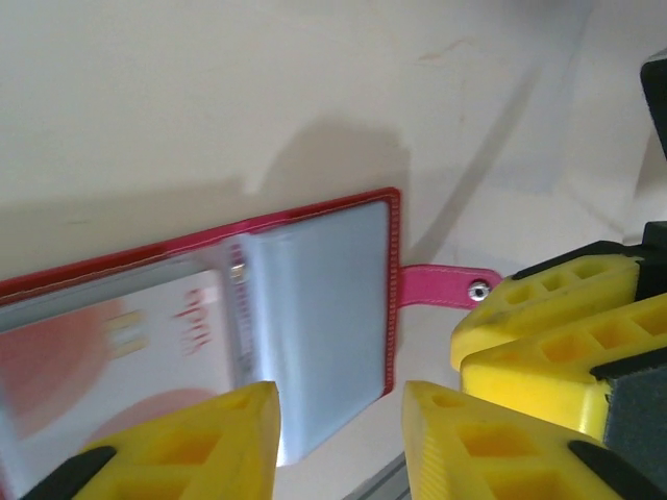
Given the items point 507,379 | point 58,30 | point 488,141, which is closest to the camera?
point 58,30

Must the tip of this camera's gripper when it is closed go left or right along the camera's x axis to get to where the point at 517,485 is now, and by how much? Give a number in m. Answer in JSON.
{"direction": "right", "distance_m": 0.025}

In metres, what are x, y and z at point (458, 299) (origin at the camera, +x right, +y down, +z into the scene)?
(0.059, 0.024, 0.195)

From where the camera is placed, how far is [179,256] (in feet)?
0.37

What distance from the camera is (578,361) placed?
10.1 centimetres

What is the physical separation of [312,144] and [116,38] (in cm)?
6.5

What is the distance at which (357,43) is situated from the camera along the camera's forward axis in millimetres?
143

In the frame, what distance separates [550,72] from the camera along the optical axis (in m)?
0.26

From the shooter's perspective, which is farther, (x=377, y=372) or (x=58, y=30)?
(x=377, y=372)

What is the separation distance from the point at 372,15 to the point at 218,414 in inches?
5.43

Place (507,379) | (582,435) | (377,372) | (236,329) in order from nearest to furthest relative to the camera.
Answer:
(582,435)
(507,379)
(236,329)
(377,372)

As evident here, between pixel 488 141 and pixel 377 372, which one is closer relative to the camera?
pixel 377 372

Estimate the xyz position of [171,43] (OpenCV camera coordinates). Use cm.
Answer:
(-4.1, -5.2, 10.2)

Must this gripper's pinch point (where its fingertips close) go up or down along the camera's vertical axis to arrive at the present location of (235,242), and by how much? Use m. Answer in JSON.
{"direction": "up", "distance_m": 0.037}

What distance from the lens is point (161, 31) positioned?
0.10 m

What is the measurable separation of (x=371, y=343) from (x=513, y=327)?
0.212ft

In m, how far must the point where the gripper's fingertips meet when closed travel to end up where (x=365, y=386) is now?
0.10

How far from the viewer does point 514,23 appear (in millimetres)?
213

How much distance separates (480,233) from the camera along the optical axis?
0.25m

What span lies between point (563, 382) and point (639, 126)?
1.577 feet

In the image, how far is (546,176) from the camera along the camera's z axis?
0.30 m

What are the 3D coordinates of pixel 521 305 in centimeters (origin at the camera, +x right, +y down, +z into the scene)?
(6.3, 1.9, 13.6)

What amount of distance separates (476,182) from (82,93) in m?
0.19

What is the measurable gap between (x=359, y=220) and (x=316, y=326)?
0.140 feet

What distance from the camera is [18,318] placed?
0.291 feet

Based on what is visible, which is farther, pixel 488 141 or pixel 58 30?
pixel 488 141

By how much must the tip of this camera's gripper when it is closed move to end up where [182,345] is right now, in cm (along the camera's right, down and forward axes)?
(-4.5, -0.7, 2.4)
